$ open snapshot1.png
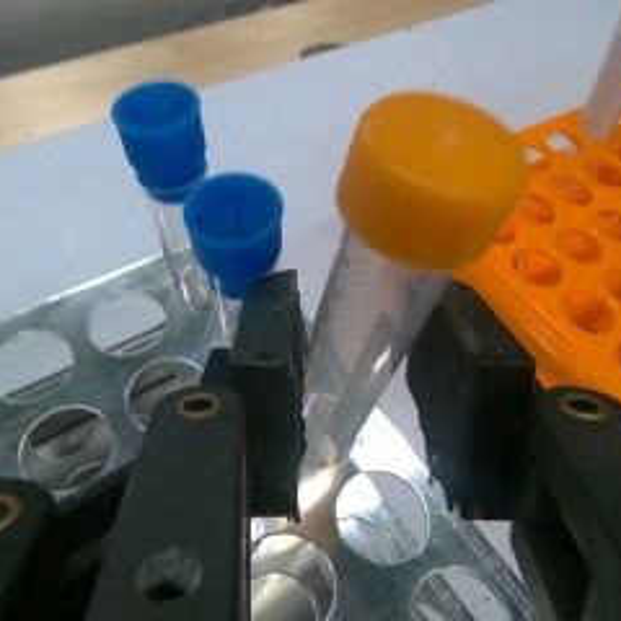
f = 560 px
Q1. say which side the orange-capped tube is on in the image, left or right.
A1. right

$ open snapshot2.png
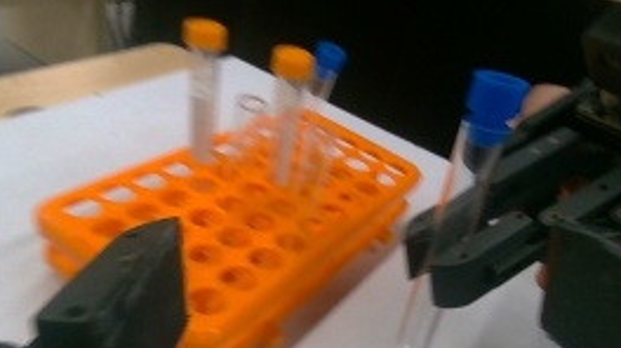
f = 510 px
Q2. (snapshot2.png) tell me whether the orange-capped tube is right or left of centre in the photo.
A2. left

